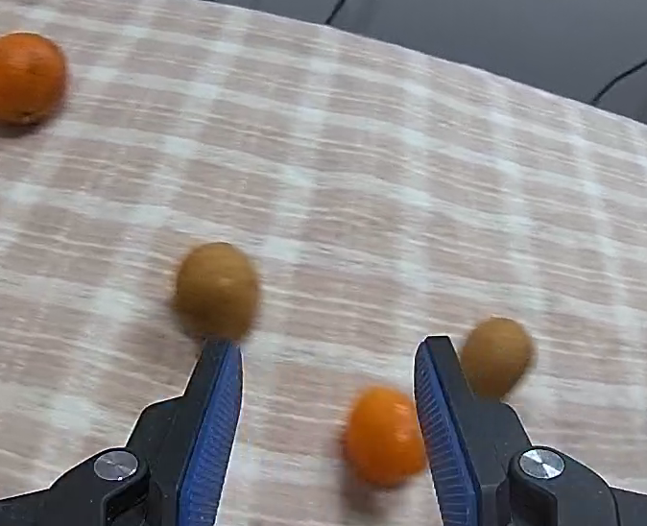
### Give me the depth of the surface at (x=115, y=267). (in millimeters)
186 millimeters.

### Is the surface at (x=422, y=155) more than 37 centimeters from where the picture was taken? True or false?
False.

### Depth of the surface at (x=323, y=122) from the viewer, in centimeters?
25.3 centimeters.

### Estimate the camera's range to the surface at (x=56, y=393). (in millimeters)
154 millimeters.

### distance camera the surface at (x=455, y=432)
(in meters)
0.091 meters.

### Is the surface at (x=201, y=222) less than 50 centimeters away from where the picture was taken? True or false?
True.

